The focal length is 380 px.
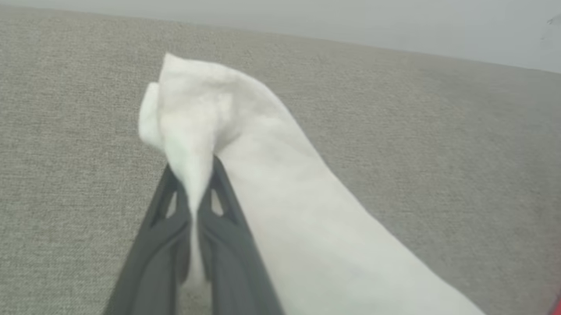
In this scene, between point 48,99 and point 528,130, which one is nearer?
point 48,99

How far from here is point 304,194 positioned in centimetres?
11.2

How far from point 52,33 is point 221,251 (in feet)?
1.008

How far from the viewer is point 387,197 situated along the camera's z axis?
25.6 cm

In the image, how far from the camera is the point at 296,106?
0.299m

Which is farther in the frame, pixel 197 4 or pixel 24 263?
pixel 197 4

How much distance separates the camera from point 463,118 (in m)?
0.362

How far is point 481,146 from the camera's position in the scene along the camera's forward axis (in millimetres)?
334

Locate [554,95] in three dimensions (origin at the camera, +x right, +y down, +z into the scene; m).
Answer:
(0.303, -0.070, 0.470)

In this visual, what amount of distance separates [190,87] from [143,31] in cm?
28.0

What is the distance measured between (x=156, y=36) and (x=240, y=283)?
0.313 metres

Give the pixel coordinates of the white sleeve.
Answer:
[340,243]

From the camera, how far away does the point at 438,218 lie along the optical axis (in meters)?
0.257

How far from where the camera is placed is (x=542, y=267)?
25.7 cm

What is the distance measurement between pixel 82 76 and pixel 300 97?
0.167 meters

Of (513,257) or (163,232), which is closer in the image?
(163,232)

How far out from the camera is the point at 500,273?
24.2cm

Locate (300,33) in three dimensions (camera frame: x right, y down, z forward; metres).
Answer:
(0.030, -0.195, 0.605)
